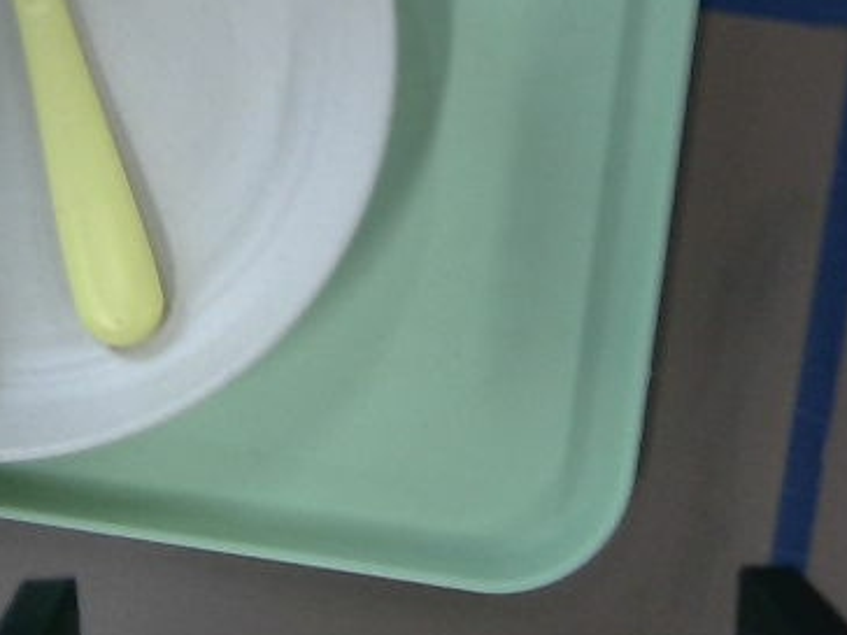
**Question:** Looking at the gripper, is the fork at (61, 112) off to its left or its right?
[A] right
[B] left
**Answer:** B

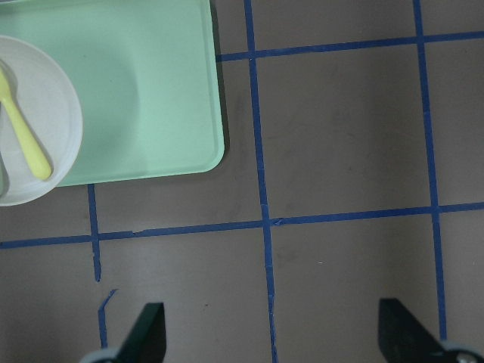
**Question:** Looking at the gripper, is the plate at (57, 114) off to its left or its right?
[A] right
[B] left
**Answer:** B

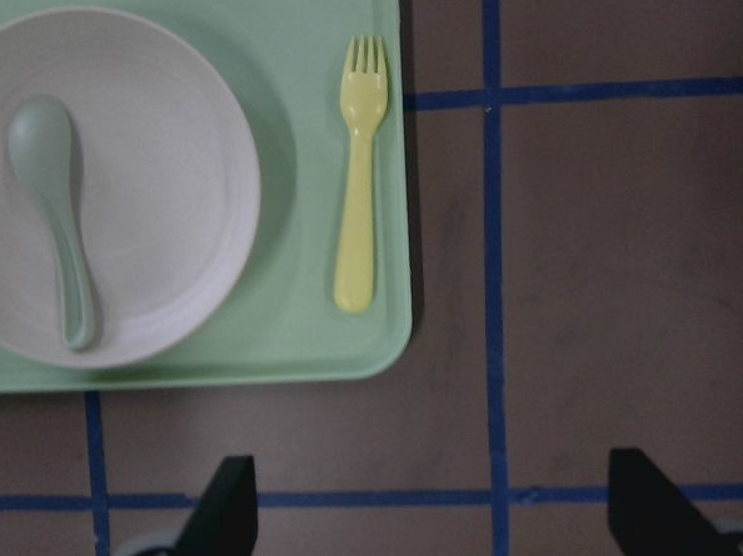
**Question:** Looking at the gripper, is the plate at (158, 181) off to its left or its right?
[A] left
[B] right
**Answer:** A

